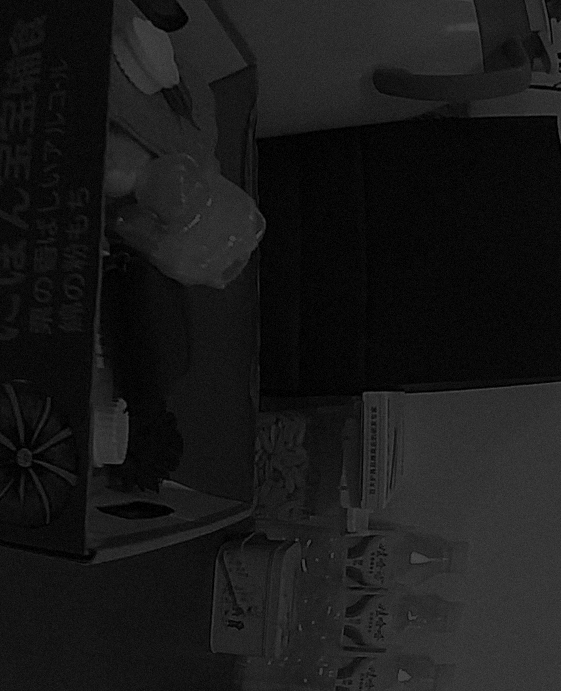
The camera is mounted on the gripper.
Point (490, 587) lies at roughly 677 mm from the camera.
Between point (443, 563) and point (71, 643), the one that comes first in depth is point (71, 643).
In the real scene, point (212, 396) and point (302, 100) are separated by 253 mm, point to point.
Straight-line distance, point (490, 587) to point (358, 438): 251 mm.
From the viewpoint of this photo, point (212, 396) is 477 mm away.
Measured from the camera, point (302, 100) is 553 mm away.
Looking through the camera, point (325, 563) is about 667 mm away.
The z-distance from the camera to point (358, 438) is 584 mm.
